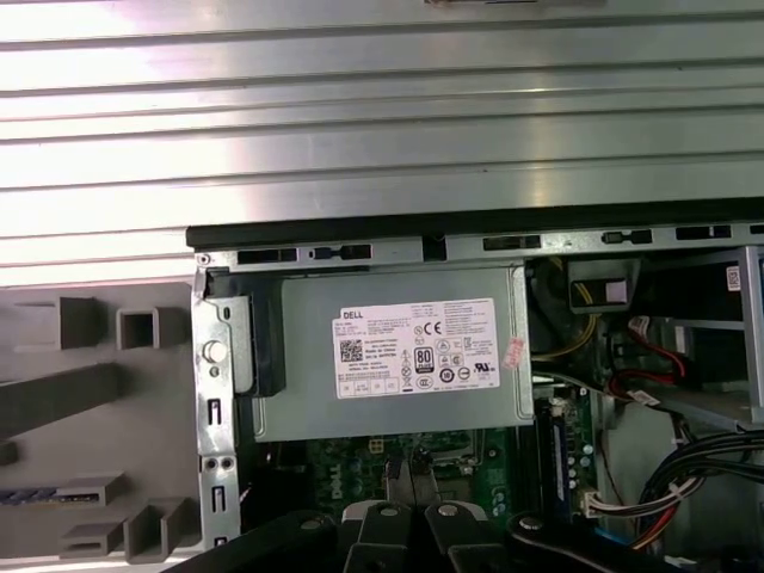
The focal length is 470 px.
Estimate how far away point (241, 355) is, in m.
0.210
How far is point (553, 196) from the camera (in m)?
0.390
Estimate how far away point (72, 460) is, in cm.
36.7
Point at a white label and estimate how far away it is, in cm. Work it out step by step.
Location: (423, 346)
Opposite edges: (335, 354), (496, 343)
Size in the image = √((496 - 335)² + (354 - 343)²) = 161 px
Actual size ≈ 7.6 cm
Depth = focal length · actual size / size in the image = 470 · 7.6 / 161 = 22.2 cm
